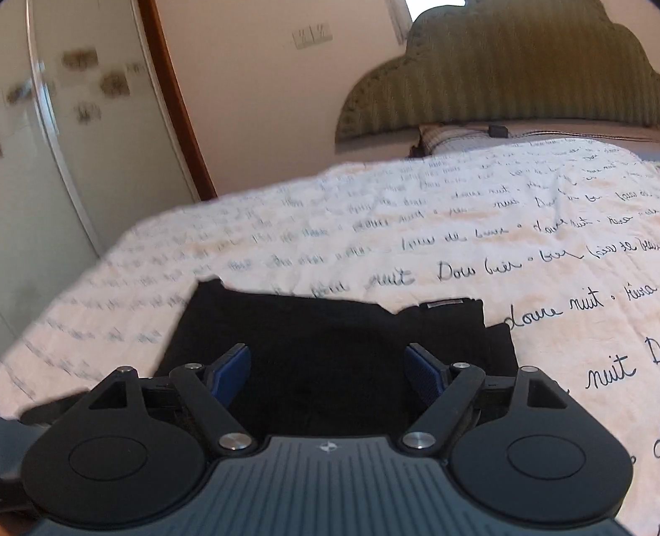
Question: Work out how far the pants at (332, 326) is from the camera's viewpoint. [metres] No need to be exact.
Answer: ~0.23 metres.

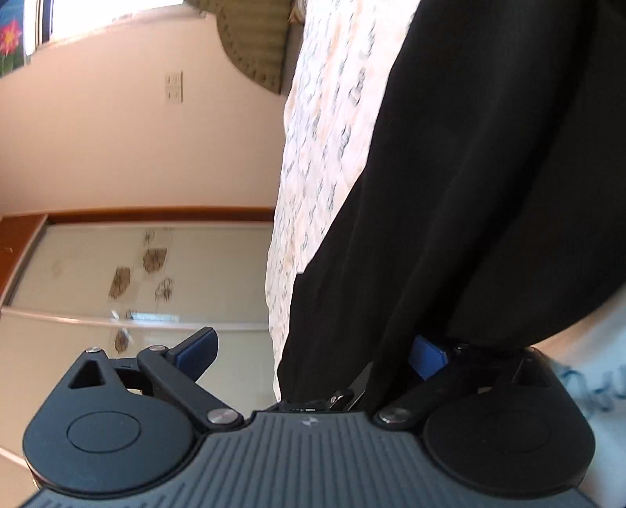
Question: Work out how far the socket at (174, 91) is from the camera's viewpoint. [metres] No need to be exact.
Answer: ~1.14 metres.

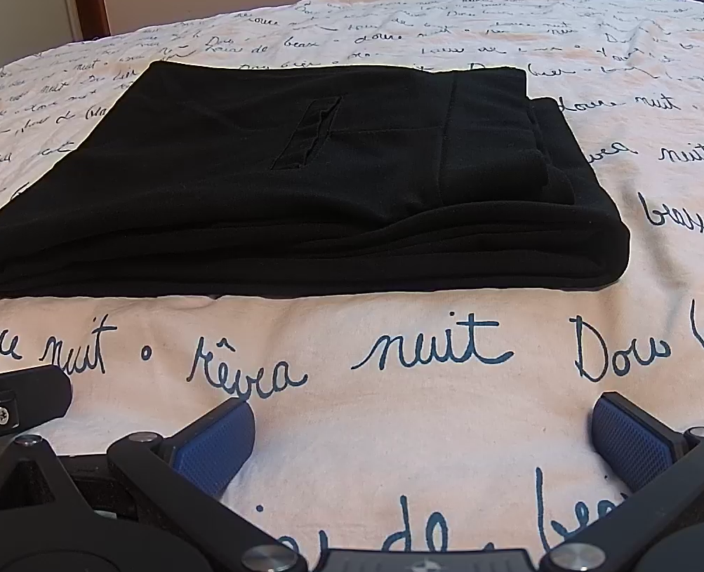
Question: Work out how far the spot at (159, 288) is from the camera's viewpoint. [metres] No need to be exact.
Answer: ~0.21 metres.

